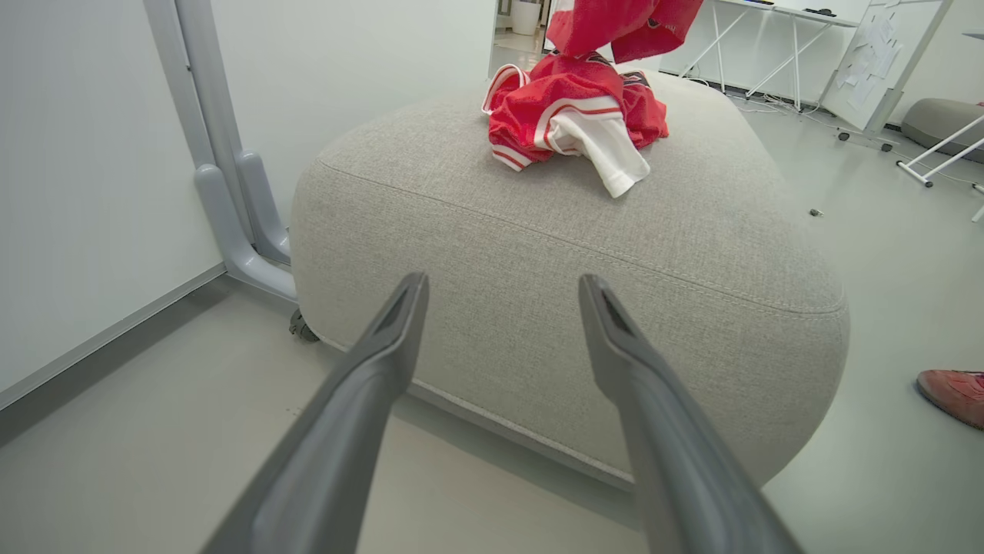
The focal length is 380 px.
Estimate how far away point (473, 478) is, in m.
0.460
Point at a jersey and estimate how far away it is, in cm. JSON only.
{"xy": [569, 116], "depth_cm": 31.5}
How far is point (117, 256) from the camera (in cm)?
46.0
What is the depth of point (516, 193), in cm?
33.4
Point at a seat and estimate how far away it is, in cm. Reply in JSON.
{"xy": [539, 254], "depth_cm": 31.0}
